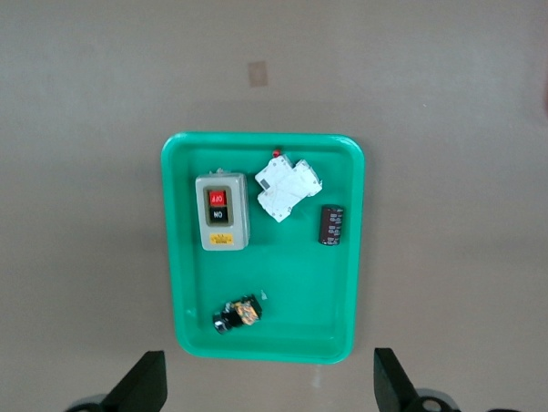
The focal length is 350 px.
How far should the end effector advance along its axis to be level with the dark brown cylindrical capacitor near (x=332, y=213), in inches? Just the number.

11.8

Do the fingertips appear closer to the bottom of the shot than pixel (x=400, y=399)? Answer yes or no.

no

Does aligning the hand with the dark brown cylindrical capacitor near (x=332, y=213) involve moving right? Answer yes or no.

yes

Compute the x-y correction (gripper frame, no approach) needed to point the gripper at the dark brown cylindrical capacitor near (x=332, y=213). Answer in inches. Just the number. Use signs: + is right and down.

(2.4, -1.9)

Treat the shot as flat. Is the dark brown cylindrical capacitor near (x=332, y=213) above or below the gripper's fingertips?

above

